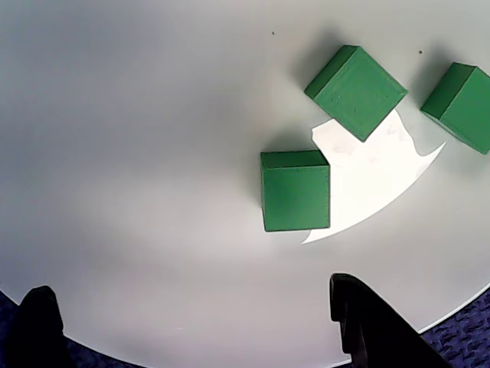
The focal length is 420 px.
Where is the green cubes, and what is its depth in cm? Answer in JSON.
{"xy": [295, 189], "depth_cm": 13.2}
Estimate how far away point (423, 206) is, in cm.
16.3
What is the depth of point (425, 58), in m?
0.149
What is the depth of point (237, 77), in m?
0.141
